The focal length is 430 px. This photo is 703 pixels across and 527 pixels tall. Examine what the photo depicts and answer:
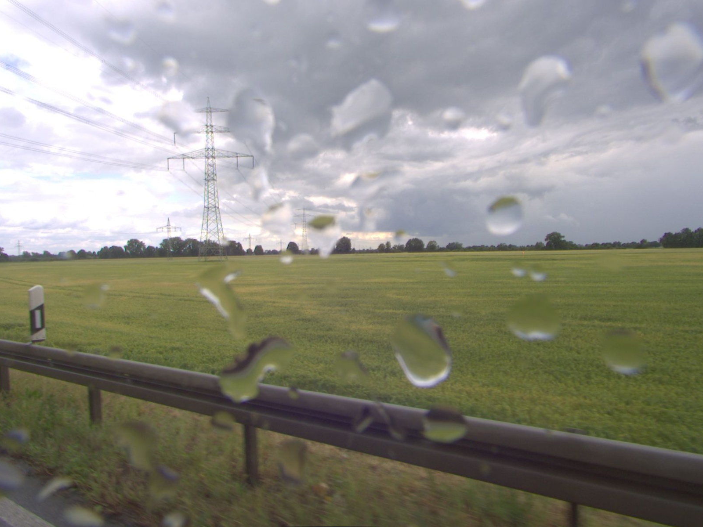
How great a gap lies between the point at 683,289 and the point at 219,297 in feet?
107

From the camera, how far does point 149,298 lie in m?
28.1

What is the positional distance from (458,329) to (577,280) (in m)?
30.8

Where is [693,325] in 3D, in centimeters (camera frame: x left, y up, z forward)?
(-1328, -231, 1745)

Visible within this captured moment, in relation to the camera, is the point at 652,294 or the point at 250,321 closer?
the point at 250,321

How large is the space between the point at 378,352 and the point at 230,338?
541 centimetres

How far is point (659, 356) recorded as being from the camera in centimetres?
1226

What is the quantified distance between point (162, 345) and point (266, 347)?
3.21 m

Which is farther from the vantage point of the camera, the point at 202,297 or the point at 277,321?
the point at 202,297

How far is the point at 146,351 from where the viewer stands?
12009 mm

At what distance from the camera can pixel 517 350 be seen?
505 inches

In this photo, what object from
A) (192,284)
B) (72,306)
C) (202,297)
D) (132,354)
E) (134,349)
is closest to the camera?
(132,354)

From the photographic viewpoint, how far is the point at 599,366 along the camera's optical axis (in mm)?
11104

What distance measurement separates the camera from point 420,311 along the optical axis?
21.3 meters

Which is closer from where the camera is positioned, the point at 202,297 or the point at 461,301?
the point at 461,301

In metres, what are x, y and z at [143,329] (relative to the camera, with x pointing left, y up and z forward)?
(8.07, -2.44, 16.23)

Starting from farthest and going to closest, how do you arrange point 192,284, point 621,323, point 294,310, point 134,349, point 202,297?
point 192,284 → point 202,297 → point 294,310 → point 621,323 → point 134,349

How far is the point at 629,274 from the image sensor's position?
4879cm

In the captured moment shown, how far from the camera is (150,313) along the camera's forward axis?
2053 cm

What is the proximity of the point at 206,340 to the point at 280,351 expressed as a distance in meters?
3.38

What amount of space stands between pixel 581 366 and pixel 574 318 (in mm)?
9205

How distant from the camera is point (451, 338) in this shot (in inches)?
577

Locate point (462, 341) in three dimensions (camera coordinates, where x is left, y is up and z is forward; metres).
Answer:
(-3.53, -2.39, 13.88)
